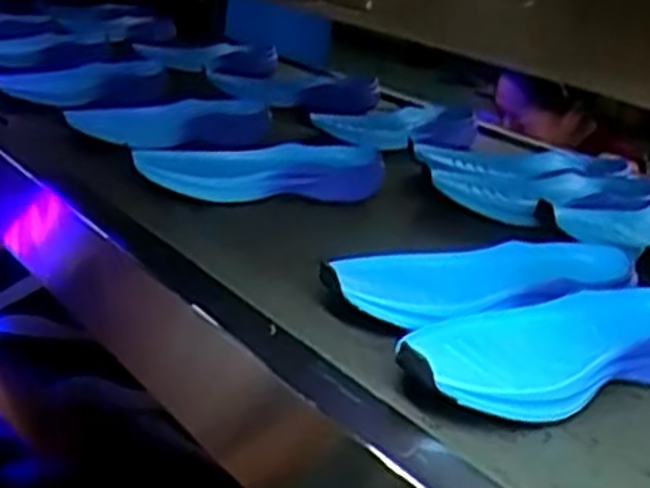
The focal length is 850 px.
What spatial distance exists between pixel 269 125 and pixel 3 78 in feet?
1.240

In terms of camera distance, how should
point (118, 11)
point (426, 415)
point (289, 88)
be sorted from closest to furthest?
point (426, 415)
point (289, 88)
point (118, 11)

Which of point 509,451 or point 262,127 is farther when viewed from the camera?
point 262,127

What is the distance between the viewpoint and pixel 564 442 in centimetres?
49.3

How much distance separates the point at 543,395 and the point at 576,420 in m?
0.033

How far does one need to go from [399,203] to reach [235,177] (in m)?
0.215

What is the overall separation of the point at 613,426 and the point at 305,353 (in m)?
0.194

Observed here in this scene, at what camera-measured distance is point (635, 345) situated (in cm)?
55.6

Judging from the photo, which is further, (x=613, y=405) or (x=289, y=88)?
(x=289, y=88)

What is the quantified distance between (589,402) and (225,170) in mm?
424

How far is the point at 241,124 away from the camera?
105.8 cm

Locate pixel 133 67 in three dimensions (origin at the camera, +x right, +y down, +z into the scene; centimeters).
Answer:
(-28.1, -25.8, 123.3)

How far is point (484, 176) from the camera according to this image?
0.990 meters

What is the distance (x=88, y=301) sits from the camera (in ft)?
3.064

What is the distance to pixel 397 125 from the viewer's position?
45.90 inches

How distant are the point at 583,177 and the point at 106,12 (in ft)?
3.783

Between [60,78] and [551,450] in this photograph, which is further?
[60,78]

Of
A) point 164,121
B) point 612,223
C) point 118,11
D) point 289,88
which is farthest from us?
point 118,11

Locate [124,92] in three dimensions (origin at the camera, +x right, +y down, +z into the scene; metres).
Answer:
(-0.270, -0.203, 1.131)

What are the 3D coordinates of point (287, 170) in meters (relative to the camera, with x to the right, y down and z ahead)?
(-0.037, -0.072, 0.832)

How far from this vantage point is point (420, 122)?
3.897 ft

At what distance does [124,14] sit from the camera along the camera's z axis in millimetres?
1741

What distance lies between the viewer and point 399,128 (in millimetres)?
1159
